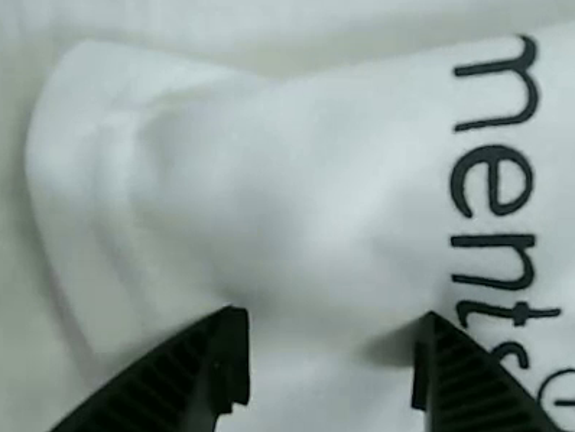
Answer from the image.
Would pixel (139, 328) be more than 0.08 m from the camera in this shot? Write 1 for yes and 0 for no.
1
